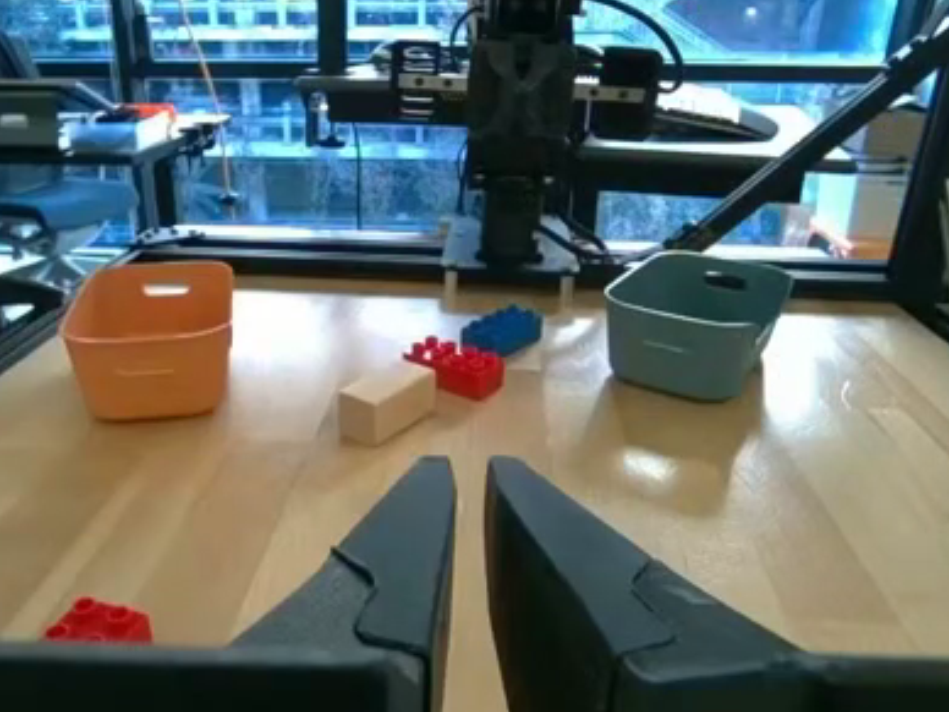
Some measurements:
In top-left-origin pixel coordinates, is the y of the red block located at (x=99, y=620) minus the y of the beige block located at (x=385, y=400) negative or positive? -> positive
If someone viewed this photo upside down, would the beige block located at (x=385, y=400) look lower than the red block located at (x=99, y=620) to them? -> yes
